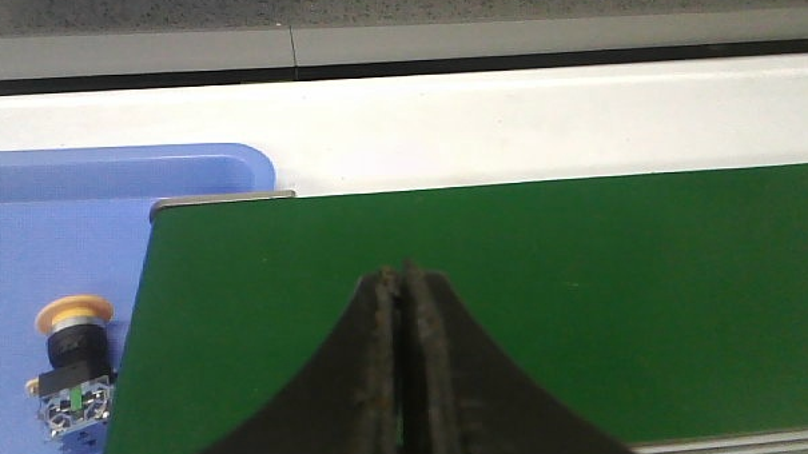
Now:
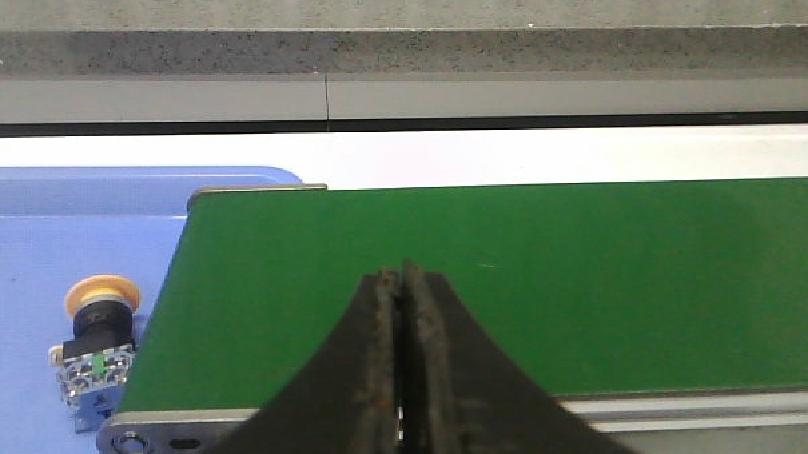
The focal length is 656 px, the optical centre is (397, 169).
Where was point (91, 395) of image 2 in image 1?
[73, 434]
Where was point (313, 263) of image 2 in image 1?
[283, 296]
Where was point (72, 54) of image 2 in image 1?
[7, 14]
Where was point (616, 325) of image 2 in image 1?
[586, 364]
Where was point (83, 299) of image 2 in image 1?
[54, 323]
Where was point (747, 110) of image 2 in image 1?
[737, 43]
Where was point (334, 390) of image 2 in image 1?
on the gripper
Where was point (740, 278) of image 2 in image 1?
[712, 300]
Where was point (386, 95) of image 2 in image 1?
[356, 43]
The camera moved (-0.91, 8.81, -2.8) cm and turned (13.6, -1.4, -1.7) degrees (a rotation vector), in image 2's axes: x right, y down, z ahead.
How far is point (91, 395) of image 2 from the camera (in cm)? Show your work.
Match in image 1: (73, 434)
Lens distortion: small
Corrected for the turn = (73, 434) rotated by (-13.6, 1.4, 1.7) degrees = (39, 622)
Shift in y = 622 - 395 = 227 px
Pixels from centre = 622 - 169 = 453 px
Depth = (focal length · move down - pixels from centre · move ahead) / shift = (656 · 8.81 - 453 · (-2.8)) / 227 = (5779.36 - (-1268.4)) / 227 = 7047.76 / 227 = 31.0 cm
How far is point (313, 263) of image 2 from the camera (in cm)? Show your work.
Match in image 1: (283, 296)
Lens distortion: small
Corrected for the turn = (283, 296) rotated by (-13.6, 1.4, 1.7) degrees = (285, 464)
Shift in y = 464 - 263 = 201 px
Pixels from centre = 464 - 169 = 295 px
Depth = (focal length · move down - pixels from centre · move ahead) / shift = (656 · 8.81 - 295 · (-2.8)) / 201 = (5779.36 - (-826)) / 201 = 6605.36 / 201 = 32.9 cm
